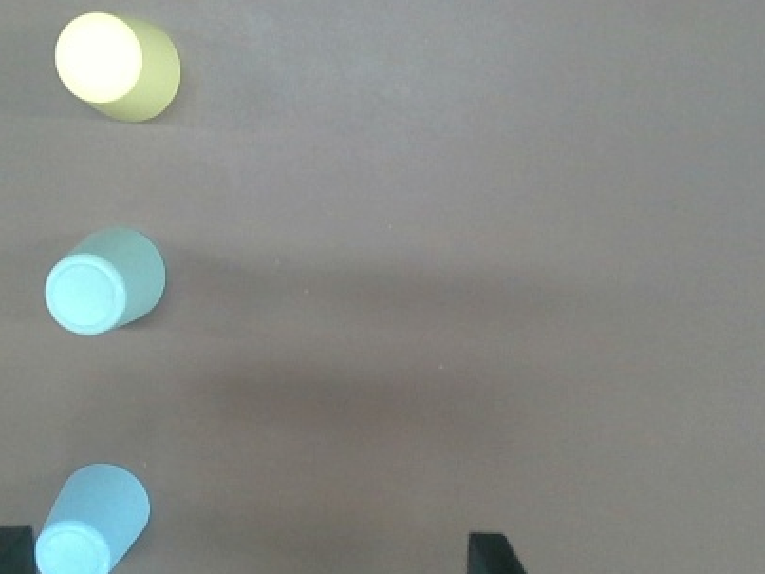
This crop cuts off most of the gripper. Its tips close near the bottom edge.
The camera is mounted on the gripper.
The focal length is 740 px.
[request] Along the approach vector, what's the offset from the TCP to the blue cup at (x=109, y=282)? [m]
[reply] 0.338 meters from the fingertips.
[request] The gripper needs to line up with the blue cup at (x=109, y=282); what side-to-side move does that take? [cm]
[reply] 11.9 centimeters to the left, approximately.
